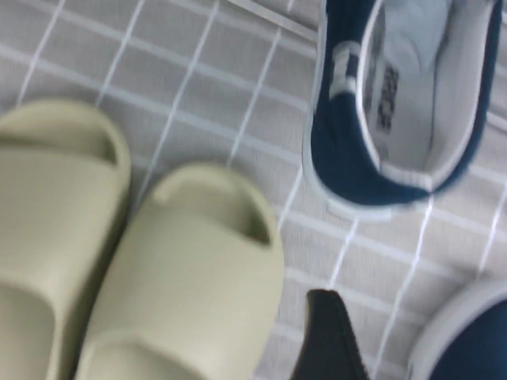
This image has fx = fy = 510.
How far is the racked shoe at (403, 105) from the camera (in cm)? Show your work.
Real span ≈ 7.5 cm
Opposite edges: (314, 95), (486, 116)
Span in the image = √((486 - 314)² + (116 - 95)²) = 173 px
Depth = focal length × real span / span in the image = 510 × 7.5 / 173 = 22.1 cm
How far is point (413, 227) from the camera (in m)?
0.35
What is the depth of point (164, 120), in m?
0.35
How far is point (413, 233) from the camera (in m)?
0.35
